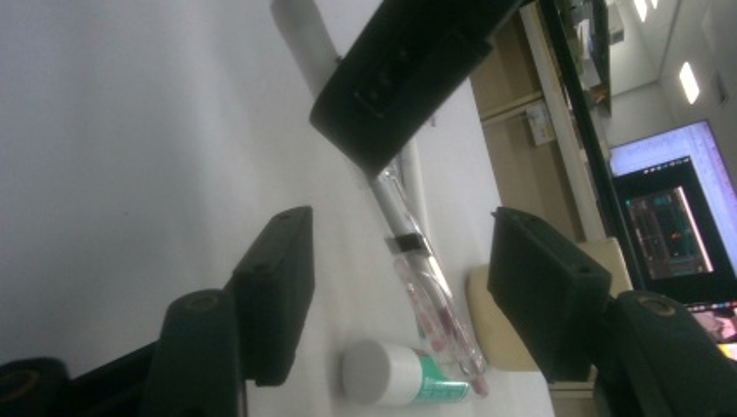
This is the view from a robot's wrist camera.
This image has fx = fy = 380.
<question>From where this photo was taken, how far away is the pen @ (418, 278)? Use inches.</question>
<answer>Its depth is about 4.4 in.</answer>
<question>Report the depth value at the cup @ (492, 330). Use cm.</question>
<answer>Somewhere near 28.4 cm.</answer>
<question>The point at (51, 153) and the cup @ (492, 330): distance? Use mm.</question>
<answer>~279 mm</answer>
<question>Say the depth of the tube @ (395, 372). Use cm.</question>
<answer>Roughly 15.0 cm from the viewpoint.</answer>
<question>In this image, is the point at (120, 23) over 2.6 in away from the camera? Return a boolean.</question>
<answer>true</answer>
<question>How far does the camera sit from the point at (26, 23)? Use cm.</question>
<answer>9.9 cm or so.</answer>
